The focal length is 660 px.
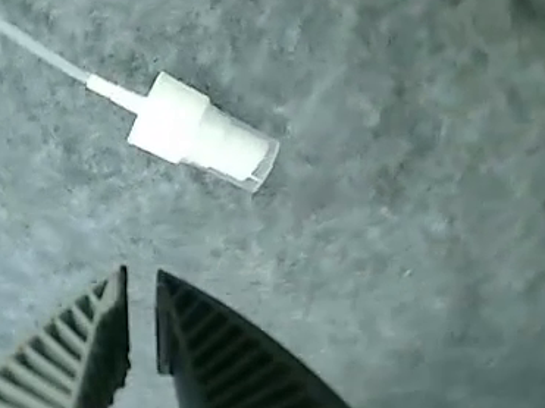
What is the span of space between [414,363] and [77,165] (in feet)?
0.411

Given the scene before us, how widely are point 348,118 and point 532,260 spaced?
0.238 ft

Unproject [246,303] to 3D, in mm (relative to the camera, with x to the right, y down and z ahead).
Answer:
(-8, 32, 213)

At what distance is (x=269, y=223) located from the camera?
0.206 meters

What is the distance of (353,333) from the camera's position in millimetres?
217

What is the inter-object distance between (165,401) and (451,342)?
96 millimetres

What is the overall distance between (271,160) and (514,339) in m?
0.097

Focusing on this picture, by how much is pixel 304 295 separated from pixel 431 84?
74mm

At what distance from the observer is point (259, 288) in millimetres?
211

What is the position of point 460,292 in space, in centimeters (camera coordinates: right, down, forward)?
(5.8, 2.8, 21.4)

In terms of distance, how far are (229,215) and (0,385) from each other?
11.4cm

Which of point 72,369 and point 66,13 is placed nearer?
point 72,369

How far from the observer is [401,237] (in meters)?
0.209

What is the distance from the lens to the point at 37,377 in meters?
0.098

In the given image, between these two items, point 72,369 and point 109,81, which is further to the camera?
point 109,81

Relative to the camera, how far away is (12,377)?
9.9 cm

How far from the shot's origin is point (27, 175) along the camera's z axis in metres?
0.198

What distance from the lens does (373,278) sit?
8.35 inches

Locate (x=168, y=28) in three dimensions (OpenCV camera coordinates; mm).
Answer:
(-30, -50, 188)

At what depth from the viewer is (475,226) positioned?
209 mm
